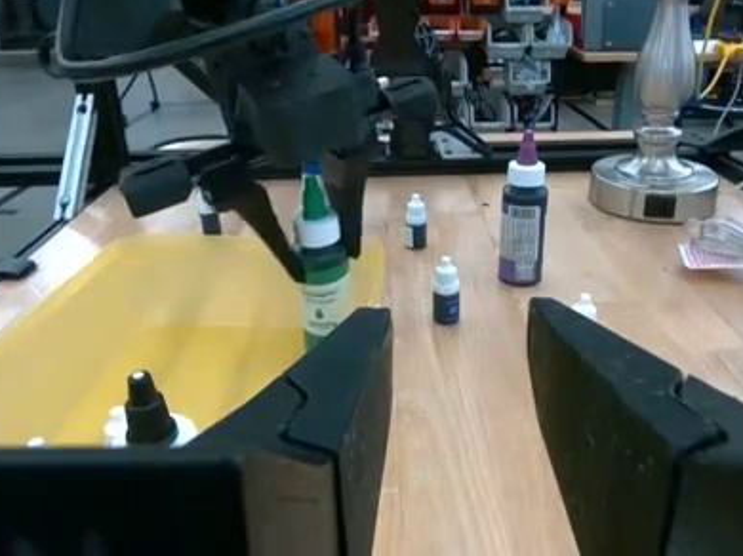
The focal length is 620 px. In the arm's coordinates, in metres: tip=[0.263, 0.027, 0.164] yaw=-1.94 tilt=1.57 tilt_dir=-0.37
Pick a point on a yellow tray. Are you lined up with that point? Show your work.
Yellow tray: pixel (180, 307)
Going straight down, the gripper lands: below the image
Offset right in the image ≈ -0.172 m
Offset up in the image ≈ 0.288 m
Image right, in the arm's axes = (cos(yaw), sin(yaw)) = (cos(-1.94), sin(-1.94)) = (-0.361, -0.933)
Image up, in the arm's axes = (-sin(yaw), cos(yaw)) = (0.933, -0.361)
Move = offset right · image right + offset up · image up = -0.172 · (-0.361, -0.933) + 0.288 · (0.933, -0.361) = (0.331, 0.057) m
New position = tip + move = (0.263, 0.027) + (0.331, 0.057) = (0.594, 0.084) m
Distance to move = √(0.331² + 0.057²) = 0.336 m
Lined up (within 0.02 m)? 0.336 ≥ 0.02, so no
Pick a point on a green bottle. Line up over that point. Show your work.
Green bottle: pixel (319, 238)
Going straight down, the gripper lands: below the image
Offset right in the image ≈ -0.061 m
Offset up in the image ≈ 0.236 m
Image right, in the arm's axes = (cos(yaw), sin(yaw)) = (cos(-1.94), sin(-1.94)) = (-0.361, -0.933)
Image up, in the arm's axes = (-sin(yaw), cos(yaw)) = (0.933, -0.361)
Move = offset right · image right + offset up · image up = -0.061 · (-0.361, -0.933) + 0.236 · (0.933, -0.361) = (0.242, -0.028) m
New position = tip + move = (0.263, 0.027) + (0.242, -0.028) = (0.505, -0.001) m
Distance to move = √(0.242² + (-0.028)²) = 0.244 m
Lined up already (within 0.02 m)? 0.244 ≥ 0.02, so no
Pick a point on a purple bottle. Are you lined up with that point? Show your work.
Purple bottle: pixel (522, 204)
Going straight down, the gripper lands: below the image
Offset right in the image ≈ 0.077 m
Offset up in the image ≈ 0.336 m
Image right, in the arm's axes = (cos(yaw), sin(yaw)) = (cos(-1.94), sin(-1.94)) = (-0.361, -0.933)
Image up, in the arm's axes = (-sin(yaw), cos(yaw)) = (0.933, -0.361)
Move = offset right · image right + offset up · image up = 0.077 · (-0.361, -0.933) + 0.336 · (0.933, -0.361) = (0.286, -0.193) m
New position = tip + move = (0.263, 0.027) + (0.286, -0.193) = (0.549, -0.166) m
Distance to move = √(0.286² + (-0.193)²) = 0.345 m
Lined up (within 0.02 m)? 0.345 ≥ 0.02, so no
